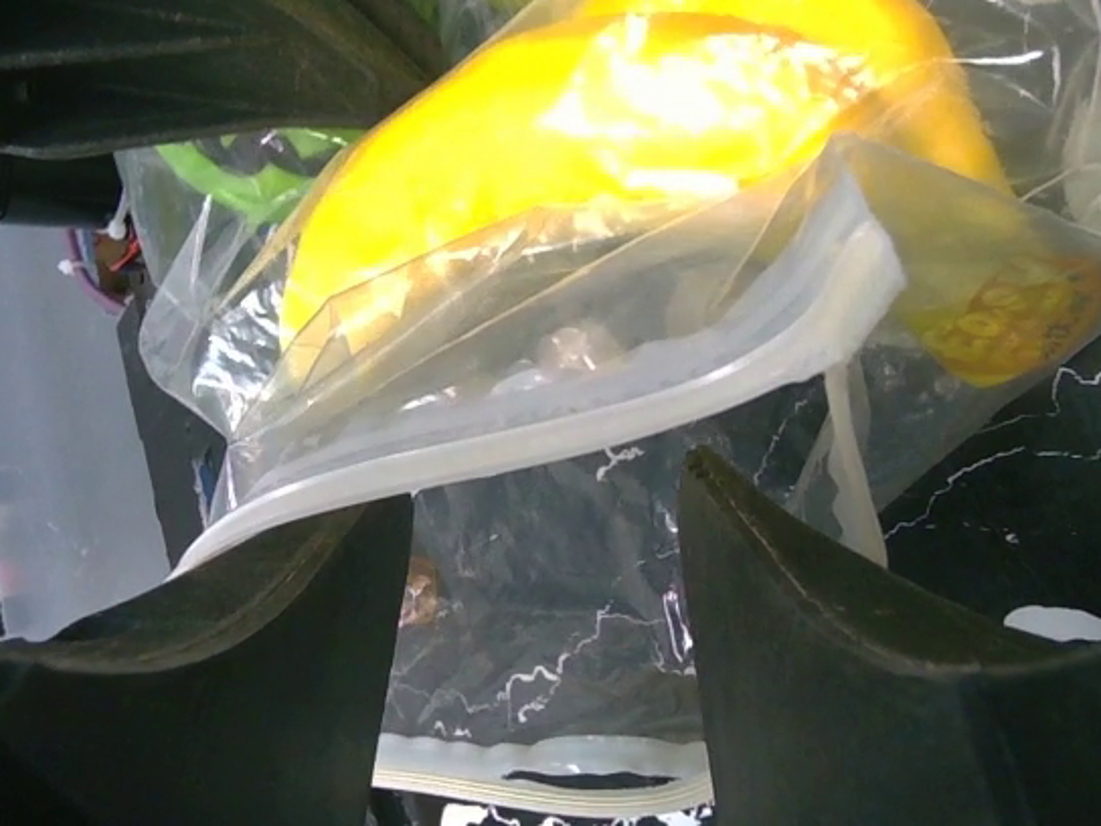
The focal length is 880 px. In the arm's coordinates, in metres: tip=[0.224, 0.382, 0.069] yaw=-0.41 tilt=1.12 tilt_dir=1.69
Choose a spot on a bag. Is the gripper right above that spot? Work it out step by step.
Bag: pixel (478, 339)
Going straight down, the gripper lands at: (507, 452)
Gap right in the image ~ 0.022 m, after correcting for the viewing angle (in raw pixels, the point is left of the landing spot)
Gap up in the image ~ 0.018 m
Image right, in the arm's axes = (cos(yaw), sin(yaw)) = (cos(-0.41), sin(-0.41)) = (0.917, -0.399)
Image up, in the arm's axes = (-sin(yaw), cos(yaw)) = (0.399, 0.917)
Move = gap right * image right + gap up * image up = 0.022 * (0.917, -0.399) + 0.018 * (0.399, 0.917) = (0.027, 0.008) m
Target = tip + move = (0.224, 0.382) + (0.027, 0.008) = (0.251, 0.390) m
Length of the move = sqrt(0.027**2 + 0.008**2) = 0.028 m
Lined up (within 0.02 m)? 0.028 >= 0.02, so no
